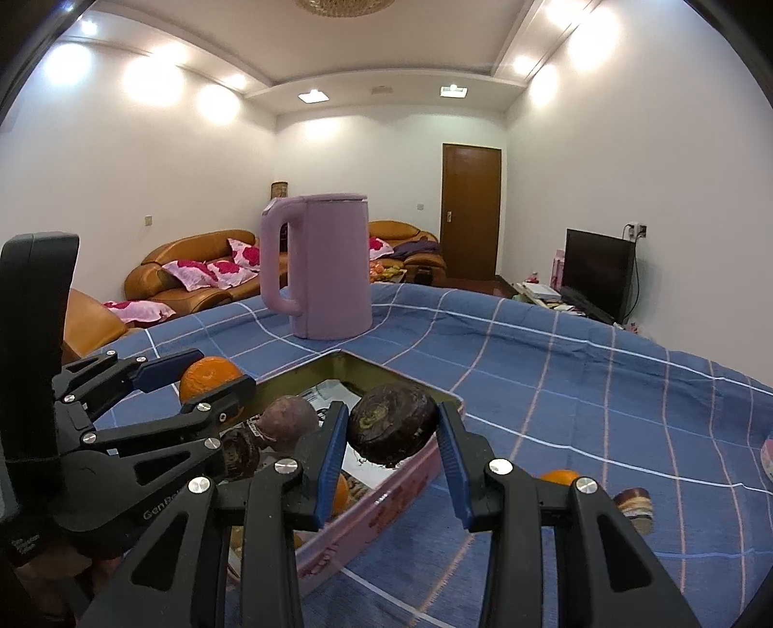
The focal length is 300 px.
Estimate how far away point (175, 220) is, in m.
2.253
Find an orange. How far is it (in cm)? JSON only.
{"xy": [207, 374], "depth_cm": 15.5}
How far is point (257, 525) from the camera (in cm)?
5.3
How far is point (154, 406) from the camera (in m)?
0.246
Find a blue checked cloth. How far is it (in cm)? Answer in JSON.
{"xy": [559, 391], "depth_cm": 30.3}
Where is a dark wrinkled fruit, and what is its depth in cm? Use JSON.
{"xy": [393, 421], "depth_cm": 10.7}
